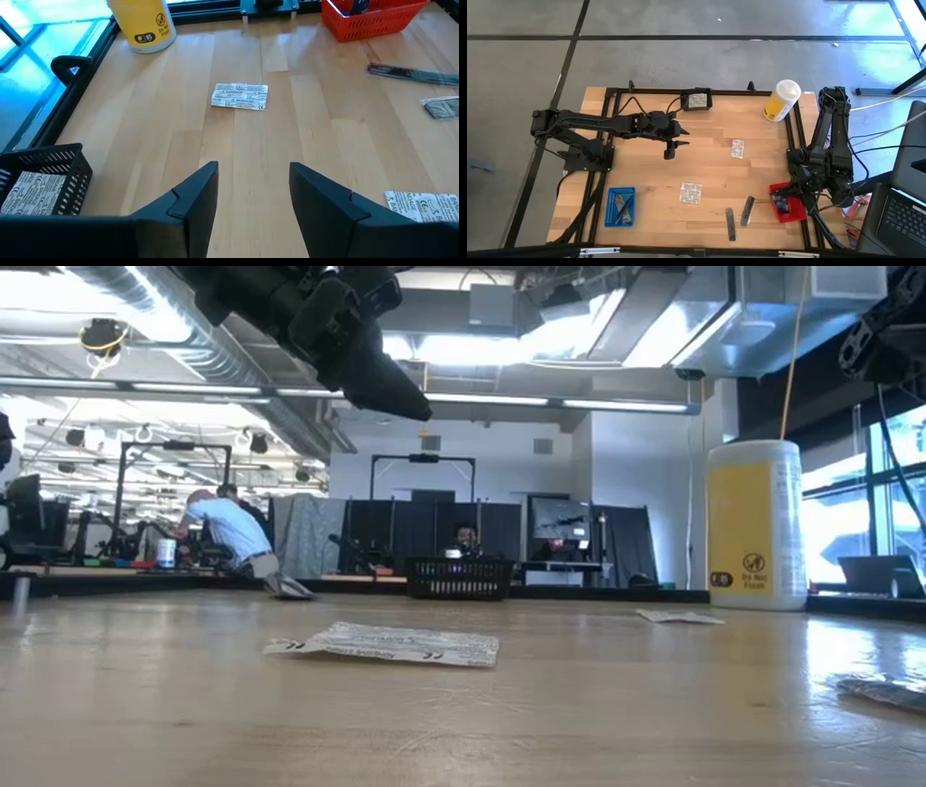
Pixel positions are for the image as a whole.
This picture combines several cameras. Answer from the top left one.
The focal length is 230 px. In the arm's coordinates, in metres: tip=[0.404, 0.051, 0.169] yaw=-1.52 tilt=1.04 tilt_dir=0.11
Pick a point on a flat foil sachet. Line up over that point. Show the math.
Flat foil sachet: at (240, 97)
Going straight down, the gripper lands at: (258, 254)
Gap right in the image ≈ -0.014 m
Gap up in the image ≈ 0.232 m
Image right, in the arm's axes = (cos(yaw), sin(yaw)) = (cos(-1.52), sin(-1.52)) = (0.051, -0.999)
Image up, in the arm's axes = (-sin(yaw), cos(yaw)) = (0.999, 0.051)
Move = gap right × image right + gap up × image up = -0.014 × (0.051, -0.999) + 0.232 × (0.999, 0.051) = (0.231, 0.026) m
Target = tip + move = (0.404, 0.051) + (0.231, 0.026) = (0.635, 0.077) m
Distance to move = √(0.231² + 0.026²) = 0.232 m
Lined up before moving (within 0.02 m)? 0.232 ≥ 0.02, so no
